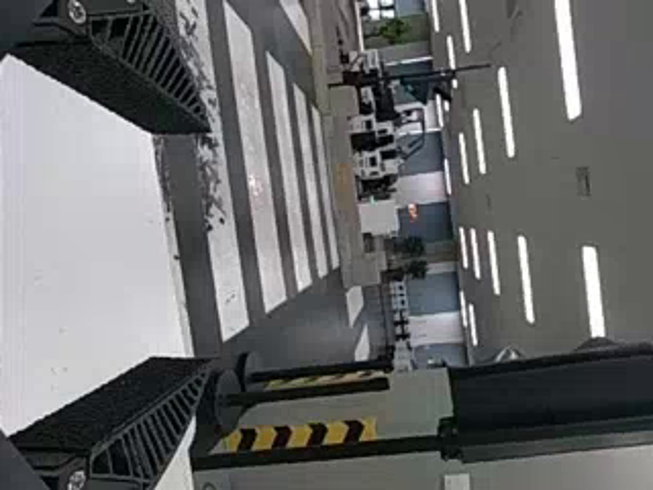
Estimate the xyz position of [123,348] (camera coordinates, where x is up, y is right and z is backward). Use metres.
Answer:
(-0.119, -0.233, -0.535)

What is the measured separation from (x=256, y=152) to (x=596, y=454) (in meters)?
2.90

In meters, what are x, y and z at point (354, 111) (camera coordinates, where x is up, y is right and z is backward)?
(2.044, 0.432, -6.748)

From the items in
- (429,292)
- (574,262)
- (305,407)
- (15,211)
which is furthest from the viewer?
(429,292)

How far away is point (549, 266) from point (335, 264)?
2.79 m

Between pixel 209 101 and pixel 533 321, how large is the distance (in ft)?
17.09

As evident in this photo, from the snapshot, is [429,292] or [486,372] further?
[429,292]

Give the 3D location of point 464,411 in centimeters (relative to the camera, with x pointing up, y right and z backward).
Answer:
(-57.0, 47.2, -147.9)

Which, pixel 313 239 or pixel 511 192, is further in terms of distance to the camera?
pixel 511 192

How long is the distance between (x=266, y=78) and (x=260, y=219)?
1422 mm

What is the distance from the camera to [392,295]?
500.86 inches

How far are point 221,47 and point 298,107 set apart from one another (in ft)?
7.21

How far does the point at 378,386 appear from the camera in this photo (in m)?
2.21

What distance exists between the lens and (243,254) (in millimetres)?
2989

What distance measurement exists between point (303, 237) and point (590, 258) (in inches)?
107.42

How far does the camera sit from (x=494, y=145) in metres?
7.14

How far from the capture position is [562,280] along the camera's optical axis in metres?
4.62

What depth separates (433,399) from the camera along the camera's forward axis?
8.232ft

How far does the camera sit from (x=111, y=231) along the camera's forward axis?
54.1cm

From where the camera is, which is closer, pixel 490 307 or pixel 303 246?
pixel 303 246

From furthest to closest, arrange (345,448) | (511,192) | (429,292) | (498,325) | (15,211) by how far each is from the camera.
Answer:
(429,292), (498,325), (511,192), (345,448), (15,211)

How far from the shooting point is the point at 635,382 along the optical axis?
54.06 inches

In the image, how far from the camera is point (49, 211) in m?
0.46
